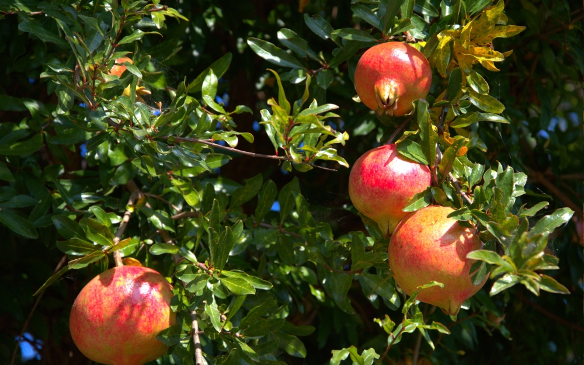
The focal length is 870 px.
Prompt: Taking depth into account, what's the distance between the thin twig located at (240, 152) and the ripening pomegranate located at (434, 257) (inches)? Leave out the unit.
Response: 7.8

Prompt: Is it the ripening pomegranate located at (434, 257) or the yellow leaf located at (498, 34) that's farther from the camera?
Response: yellow leaf

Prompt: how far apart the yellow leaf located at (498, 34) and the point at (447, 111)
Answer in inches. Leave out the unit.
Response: 3.3

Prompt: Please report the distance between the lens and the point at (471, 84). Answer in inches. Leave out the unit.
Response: 31.3

